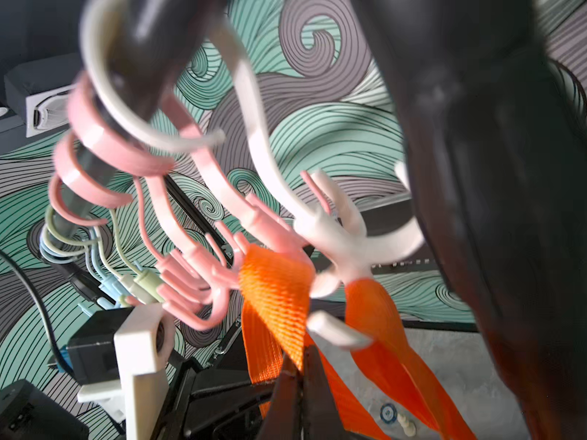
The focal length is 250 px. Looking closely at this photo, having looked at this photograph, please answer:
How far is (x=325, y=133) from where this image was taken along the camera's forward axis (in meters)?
0.525

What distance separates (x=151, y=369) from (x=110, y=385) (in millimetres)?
30

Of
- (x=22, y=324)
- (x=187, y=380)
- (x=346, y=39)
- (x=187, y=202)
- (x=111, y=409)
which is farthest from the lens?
(x=187, y=202)

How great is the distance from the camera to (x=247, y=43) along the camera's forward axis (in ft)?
1.603

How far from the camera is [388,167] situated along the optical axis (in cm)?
50.3

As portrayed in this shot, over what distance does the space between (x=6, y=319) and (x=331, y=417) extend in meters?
0.850

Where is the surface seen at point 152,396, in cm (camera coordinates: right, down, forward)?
(-9.5, 11.1, 16.8)

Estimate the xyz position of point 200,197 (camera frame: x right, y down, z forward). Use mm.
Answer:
(-326, -74, 876)

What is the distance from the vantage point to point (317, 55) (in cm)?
44.7

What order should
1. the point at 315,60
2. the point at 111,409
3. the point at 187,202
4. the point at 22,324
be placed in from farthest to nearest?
the point at 187,202 > the point at 22,324 > the point at 315,60 > the point at 111,409

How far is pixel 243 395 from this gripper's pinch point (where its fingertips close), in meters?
0.116

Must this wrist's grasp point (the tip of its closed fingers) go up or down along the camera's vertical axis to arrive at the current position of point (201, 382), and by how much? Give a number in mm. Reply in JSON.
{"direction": "down", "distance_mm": 67}

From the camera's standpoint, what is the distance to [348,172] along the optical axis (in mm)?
553

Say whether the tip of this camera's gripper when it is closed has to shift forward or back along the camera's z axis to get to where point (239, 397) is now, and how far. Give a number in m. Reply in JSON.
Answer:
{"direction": "forward", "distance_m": 0.084}

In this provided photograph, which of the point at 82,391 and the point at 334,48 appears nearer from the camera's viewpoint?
the point at 82,391

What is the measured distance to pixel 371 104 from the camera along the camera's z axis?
0.450 metres

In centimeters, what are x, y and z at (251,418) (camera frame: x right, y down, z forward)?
(-3.1, 13.6, 18.4)

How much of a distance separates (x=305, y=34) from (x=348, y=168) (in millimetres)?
251

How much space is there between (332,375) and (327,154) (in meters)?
0.478

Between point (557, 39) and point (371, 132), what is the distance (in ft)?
0.848

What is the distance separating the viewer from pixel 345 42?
415 millimetres

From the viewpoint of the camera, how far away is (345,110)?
47.9cm

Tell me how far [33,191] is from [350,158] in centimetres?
80.0

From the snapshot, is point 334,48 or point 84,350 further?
point 334,48

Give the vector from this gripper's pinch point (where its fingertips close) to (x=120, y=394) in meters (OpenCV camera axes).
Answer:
(-0.111, 0.053, 0.062)

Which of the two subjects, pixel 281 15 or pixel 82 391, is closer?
pixel 82 391

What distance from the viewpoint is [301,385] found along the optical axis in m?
0.076
